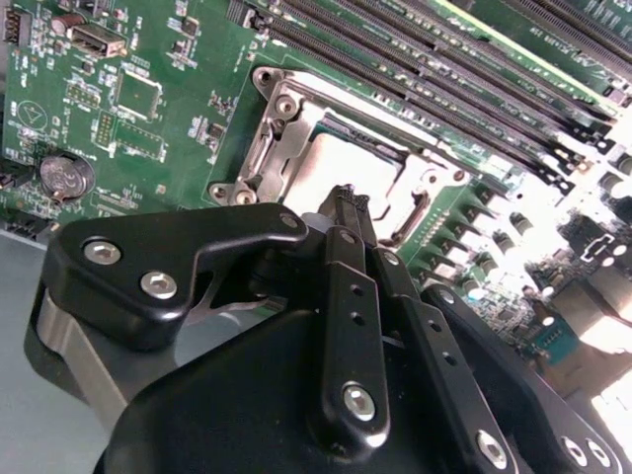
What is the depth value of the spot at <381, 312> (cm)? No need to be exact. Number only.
10
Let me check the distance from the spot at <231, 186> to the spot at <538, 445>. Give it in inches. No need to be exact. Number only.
6
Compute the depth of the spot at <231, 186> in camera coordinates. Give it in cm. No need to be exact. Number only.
18
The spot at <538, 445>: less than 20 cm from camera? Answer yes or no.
Yes
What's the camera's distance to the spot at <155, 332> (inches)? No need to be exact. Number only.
3
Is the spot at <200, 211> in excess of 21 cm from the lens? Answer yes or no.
No
